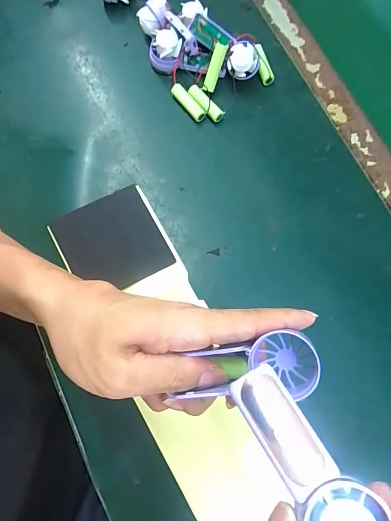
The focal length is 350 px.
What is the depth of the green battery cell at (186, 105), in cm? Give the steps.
Endpoints: (173, 86), (203, 119)
True size ≈ 5.3 cm
Size in the image = √((203 − 173)² + (119 − 86)²) = 45 px
Depth = focal length × true size ÷ size in the image = 350 × 5.3 ÷ 45 = 41.2 cm
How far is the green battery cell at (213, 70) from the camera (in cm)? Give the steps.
Endpoints: (222, 44), (207, 92)
True size ≈ 5.9 cm
Size in the image = √((222 − 207)² + (92 − 44)²) = 50 px
Depth = focal length × true size ÷ size in the image = 350 × 5.9 ÷ 50 = 41.3 cm
